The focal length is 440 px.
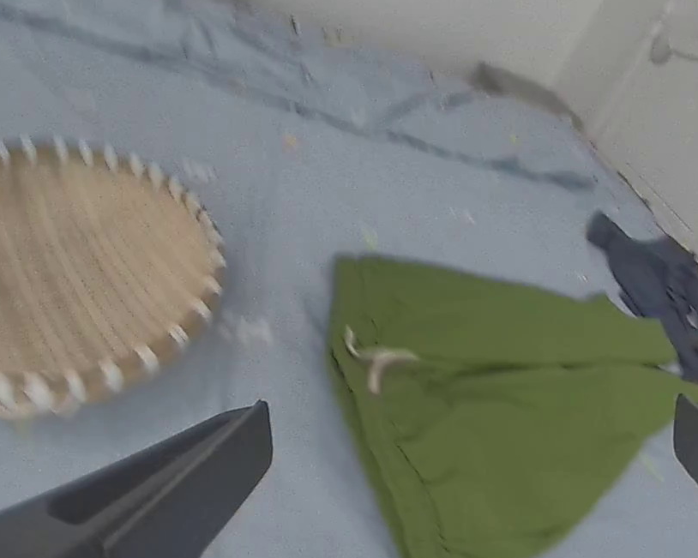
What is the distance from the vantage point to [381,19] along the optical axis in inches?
63.03

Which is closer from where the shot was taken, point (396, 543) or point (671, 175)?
point (396, 543)

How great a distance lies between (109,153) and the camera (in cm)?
42.3

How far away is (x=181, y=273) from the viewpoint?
1.361 ft

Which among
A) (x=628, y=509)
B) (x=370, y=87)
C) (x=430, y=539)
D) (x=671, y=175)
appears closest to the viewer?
(x=430, y=539)

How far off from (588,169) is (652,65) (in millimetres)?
595

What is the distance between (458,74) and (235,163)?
4.901ft

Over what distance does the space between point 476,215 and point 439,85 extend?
0.418 m

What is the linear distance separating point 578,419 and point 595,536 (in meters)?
0.126

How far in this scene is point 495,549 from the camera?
1.048 feet

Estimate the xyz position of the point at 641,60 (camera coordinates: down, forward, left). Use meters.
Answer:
(-0.734, 1.167, -0.981)

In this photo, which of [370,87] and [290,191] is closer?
[290,191]

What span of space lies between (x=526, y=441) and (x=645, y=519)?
0.551 feet

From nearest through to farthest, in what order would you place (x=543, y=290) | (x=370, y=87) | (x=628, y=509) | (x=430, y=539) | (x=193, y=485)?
(x=193, y=485)
(x=430, y=539)
(x=628, y=509)
(x=543, y=290)
(x=370, y=87)

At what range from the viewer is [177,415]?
1.152ft

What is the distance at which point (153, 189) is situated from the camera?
436mm

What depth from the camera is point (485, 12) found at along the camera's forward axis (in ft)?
5.122

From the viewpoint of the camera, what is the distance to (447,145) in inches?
34.14

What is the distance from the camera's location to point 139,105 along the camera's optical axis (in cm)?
62.8

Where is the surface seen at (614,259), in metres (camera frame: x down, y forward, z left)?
(-0.023, 0.752, -0.501)

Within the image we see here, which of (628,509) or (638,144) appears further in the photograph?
(638,144)

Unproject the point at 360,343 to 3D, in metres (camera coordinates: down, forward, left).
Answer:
(0.060, 0.423, -0.010)

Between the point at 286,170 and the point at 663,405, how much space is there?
609mm
